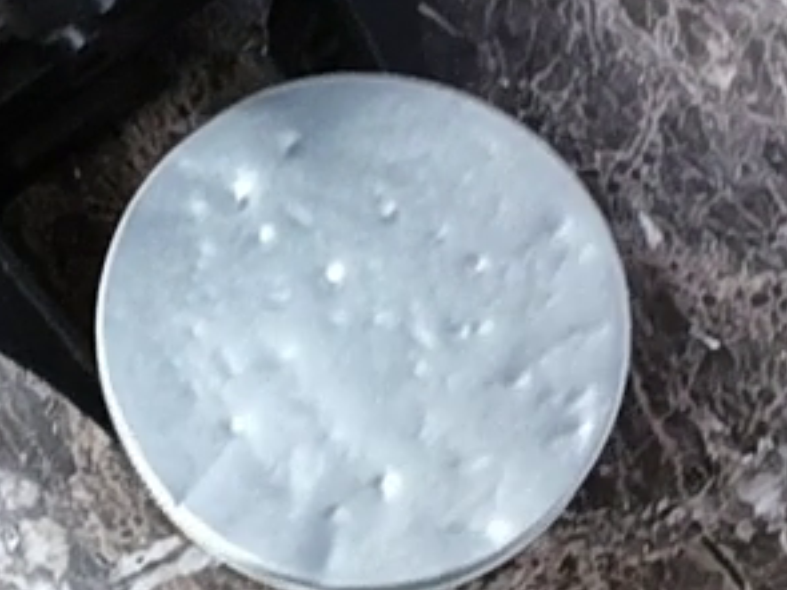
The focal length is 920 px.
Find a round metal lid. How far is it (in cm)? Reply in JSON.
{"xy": [364, 300], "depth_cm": 13.7}
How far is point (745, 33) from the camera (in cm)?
23.7
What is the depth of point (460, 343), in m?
0.135
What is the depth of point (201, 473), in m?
0.126
